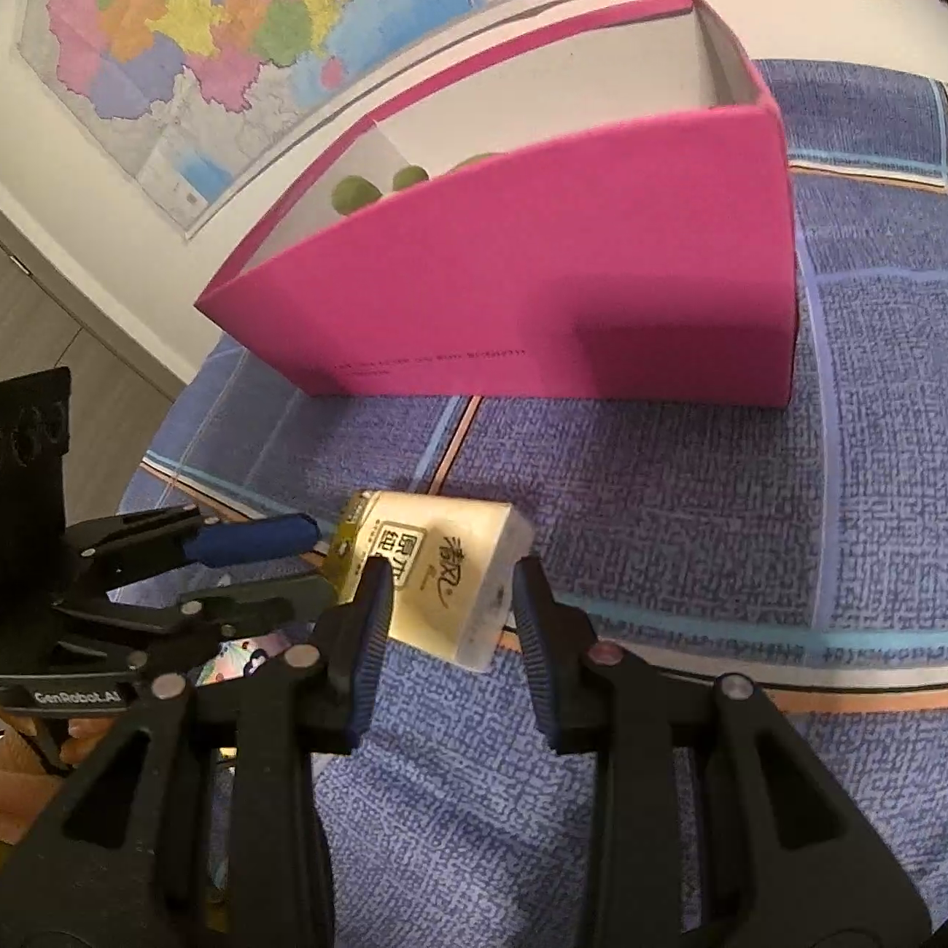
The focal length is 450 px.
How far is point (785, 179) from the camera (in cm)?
6.0
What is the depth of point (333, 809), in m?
0.129
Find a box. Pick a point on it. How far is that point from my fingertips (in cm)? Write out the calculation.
Where the fingertips would meet: pixel (455, 584), depth ≈ 12.9 cm
Box: pixel (451, 551), depth ≈ 13.8 cm
Ahead = object depth - fingertip depth = 13.8 - 12.9 = 0.9 cm
Right of the fingertips ≈ -0.1 cm
Down from the fingertips ≈ -0.8 cm
Distance = √(ahead² + right² + down²) = √(0.9² + (-0.1)² + (-0.8)²) = 1.2 cm
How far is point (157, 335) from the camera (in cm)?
121.8
